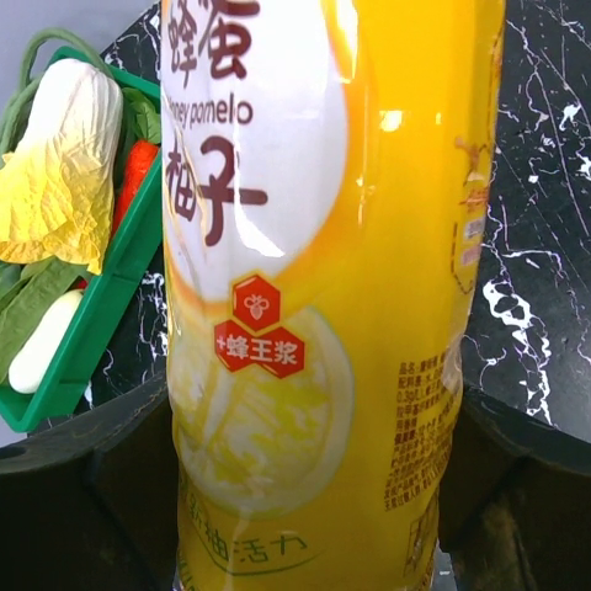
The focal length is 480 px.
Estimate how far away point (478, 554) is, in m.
0.090
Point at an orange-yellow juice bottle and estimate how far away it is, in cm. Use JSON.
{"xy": [328, 123], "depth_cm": 6.3}
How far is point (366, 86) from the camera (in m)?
0.062
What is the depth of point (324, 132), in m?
0.063
